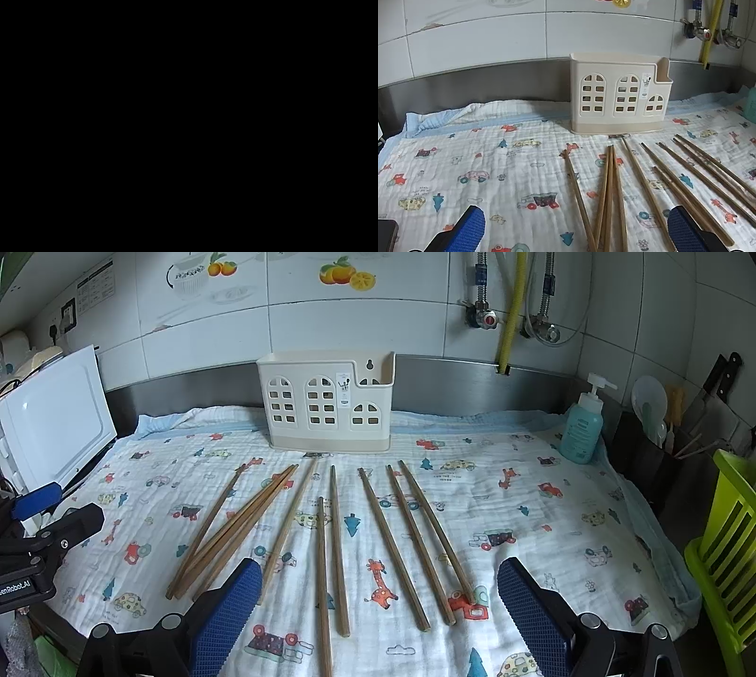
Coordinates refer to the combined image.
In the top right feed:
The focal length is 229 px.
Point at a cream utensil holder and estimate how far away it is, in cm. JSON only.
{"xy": [620, 96], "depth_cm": 39.5}
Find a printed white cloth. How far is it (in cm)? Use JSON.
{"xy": [499, 186], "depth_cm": 31.1}
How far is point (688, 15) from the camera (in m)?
0.49
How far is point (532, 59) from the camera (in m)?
0.48
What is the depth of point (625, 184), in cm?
32.3
